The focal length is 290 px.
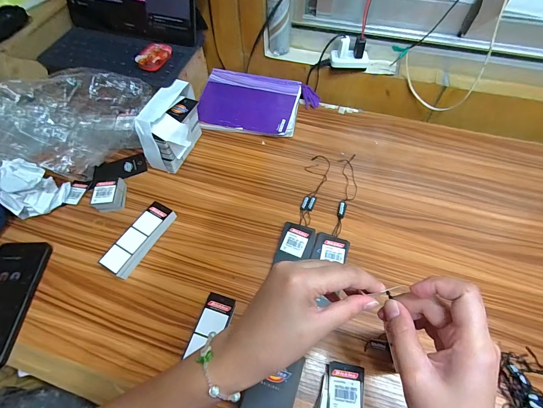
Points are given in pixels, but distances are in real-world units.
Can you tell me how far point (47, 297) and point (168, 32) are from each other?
50.0 centimetres

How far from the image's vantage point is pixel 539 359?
36.5cm

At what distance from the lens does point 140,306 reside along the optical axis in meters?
0.412

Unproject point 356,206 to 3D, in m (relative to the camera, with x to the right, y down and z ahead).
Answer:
(0.143, 0.005, 0.488)

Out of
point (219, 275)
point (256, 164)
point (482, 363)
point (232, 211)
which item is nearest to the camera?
point (482, 363)

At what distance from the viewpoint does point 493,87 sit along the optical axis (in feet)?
1.784

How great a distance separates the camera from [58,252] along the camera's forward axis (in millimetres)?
452

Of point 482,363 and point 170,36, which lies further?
point 170,36

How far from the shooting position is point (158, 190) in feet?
1.699

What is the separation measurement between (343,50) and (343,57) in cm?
1.4

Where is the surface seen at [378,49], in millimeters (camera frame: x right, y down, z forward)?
(217, -313, 591)

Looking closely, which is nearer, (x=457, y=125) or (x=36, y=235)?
(x=36, y=235)

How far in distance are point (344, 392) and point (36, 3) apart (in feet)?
2.776

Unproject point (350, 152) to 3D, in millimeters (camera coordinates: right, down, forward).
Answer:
(149, -98, 552)

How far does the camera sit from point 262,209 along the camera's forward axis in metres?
0.493

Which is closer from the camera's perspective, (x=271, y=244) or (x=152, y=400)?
(x=152, y=400)

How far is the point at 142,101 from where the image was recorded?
1.604 feet

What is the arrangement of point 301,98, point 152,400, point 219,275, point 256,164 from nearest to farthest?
1. point 152,400
2. point 219,275
3. point 256,164
4. point 301,98

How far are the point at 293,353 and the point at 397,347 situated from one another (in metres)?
0.076

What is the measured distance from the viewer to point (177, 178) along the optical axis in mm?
535

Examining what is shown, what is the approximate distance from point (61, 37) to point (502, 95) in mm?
848

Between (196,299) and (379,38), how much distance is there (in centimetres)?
60.0

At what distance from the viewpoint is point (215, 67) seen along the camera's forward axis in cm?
64.4
